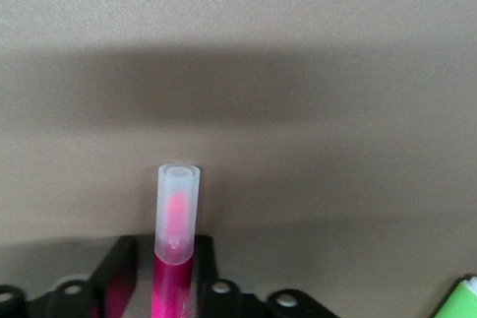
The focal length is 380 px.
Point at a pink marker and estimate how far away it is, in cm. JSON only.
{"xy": [177, 193], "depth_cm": 14.0}
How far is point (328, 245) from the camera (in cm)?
15.7
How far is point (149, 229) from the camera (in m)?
0.152
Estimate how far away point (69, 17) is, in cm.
13.1
